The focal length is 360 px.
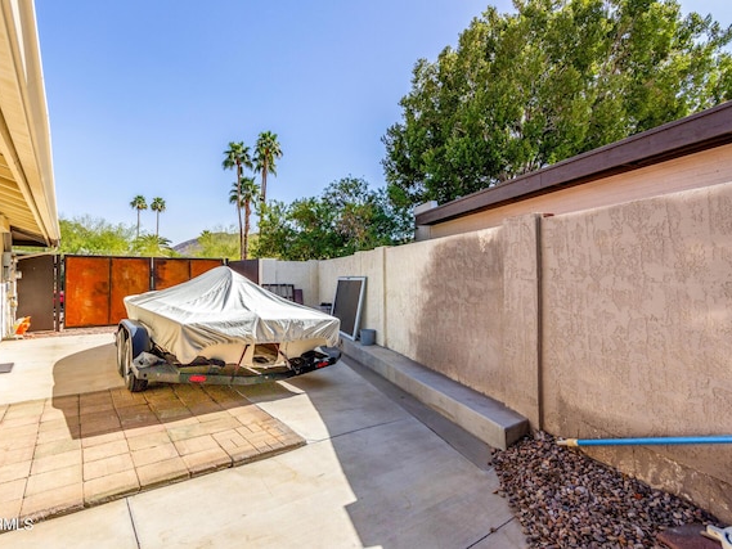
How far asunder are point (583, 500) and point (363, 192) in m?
11.7

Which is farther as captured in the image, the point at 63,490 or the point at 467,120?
the point at 467,120

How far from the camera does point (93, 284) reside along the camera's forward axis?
10.8 metres

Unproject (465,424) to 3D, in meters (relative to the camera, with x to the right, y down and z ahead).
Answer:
(1.16, 1.78, 4.26)

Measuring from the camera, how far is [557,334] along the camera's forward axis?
12.0ft

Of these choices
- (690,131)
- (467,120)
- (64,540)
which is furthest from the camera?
(467,120)

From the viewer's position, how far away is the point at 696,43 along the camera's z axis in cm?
1313

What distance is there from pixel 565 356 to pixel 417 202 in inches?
452

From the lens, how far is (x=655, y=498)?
108 inches

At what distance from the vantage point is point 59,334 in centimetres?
965

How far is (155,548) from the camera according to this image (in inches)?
89.6

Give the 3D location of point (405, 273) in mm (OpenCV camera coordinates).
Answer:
(734, -28, 6703)

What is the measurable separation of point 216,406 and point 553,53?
15.6 m

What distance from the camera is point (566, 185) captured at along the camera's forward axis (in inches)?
251

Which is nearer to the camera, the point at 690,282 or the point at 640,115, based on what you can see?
the point at 690,282

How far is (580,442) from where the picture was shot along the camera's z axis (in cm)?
322

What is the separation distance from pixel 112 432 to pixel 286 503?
2.37 metres

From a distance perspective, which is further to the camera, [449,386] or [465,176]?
[465,176]

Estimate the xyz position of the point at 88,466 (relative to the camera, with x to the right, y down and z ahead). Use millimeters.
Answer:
(-2513, 1728, 3127)

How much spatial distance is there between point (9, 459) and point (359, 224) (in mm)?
10616

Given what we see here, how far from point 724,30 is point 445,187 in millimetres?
11151

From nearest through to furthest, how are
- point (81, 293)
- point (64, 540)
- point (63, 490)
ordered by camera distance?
1. point (64, 540)
2. point (63, 490)
3. point (81, 293)

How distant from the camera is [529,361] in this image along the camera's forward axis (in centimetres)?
387
